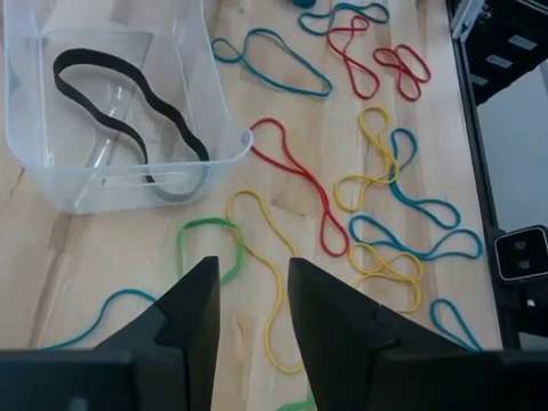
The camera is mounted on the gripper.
<question>State whether the strap near <78, 56> appears left or right of the gripper.</question>
<answer>Left.</answer>
<question>Report the distance the strap near <78, 56> lies ahead of the fingertips along the gripper's heading.</question>
<answer>224 mm.</answer>
